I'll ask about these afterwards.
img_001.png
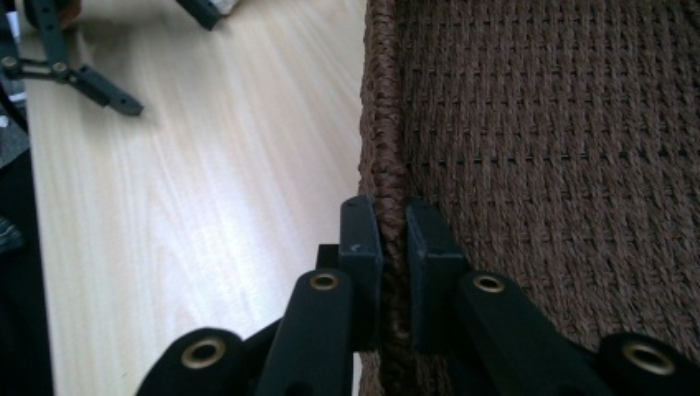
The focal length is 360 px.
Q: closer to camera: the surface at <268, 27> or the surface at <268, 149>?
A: The surface at <268, 149>.
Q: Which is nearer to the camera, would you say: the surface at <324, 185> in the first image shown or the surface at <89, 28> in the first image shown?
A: The surface at <324, 185> in the first image shown.
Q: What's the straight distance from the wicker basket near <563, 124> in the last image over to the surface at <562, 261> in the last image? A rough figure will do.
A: 0.08m.
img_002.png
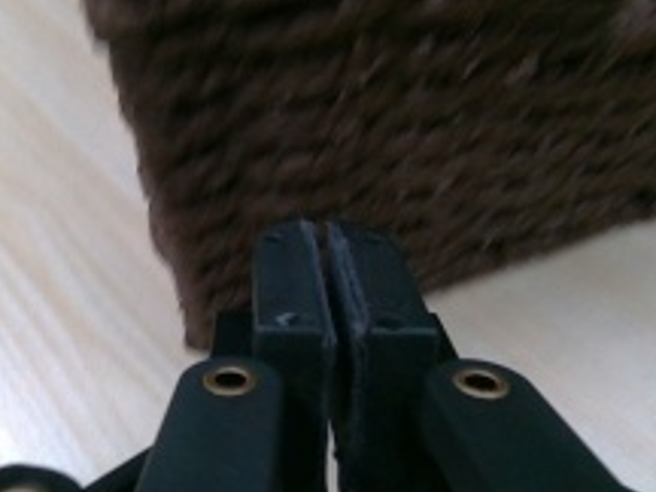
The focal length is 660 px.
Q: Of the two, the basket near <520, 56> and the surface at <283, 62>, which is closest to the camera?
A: The surface at <283, 62>.
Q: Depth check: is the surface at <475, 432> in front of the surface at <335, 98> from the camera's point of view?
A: Yes.
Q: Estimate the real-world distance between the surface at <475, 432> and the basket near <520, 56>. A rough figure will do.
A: 0.08m.
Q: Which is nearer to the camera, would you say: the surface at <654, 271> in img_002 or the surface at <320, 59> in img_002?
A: The surface at <320, 59> in img_002.
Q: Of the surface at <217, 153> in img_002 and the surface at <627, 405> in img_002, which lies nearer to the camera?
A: The surface at <217, 153> in img_002.
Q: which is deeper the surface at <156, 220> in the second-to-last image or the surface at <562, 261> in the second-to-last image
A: The surface at <156, 220> in the second-to-last image.
